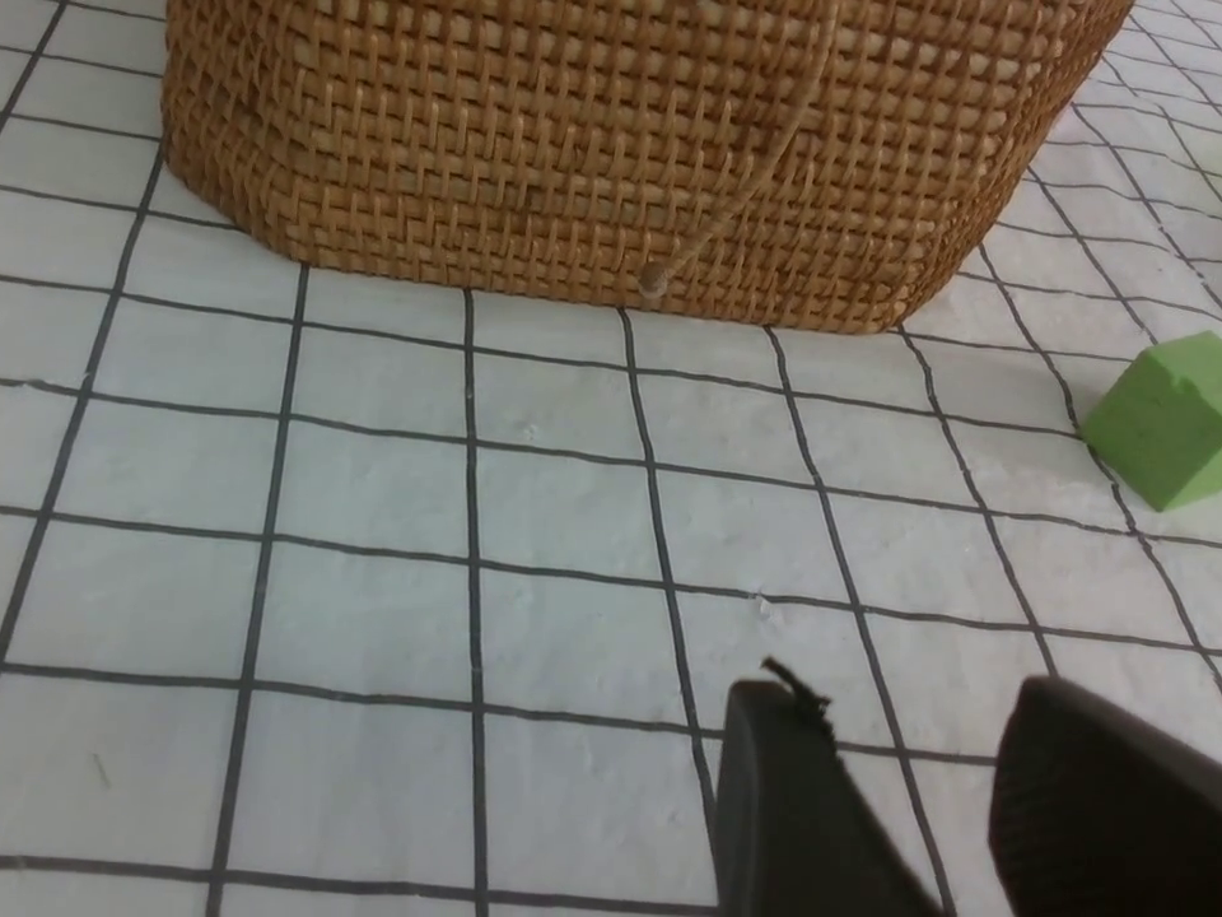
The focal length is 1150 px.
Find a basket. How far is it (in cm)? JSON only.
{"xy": [606, 140], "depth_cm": 30.9}
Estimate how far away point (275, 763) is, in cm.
22.0
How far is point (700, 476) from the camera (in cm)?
30.1
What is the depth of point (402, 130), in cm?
30.3
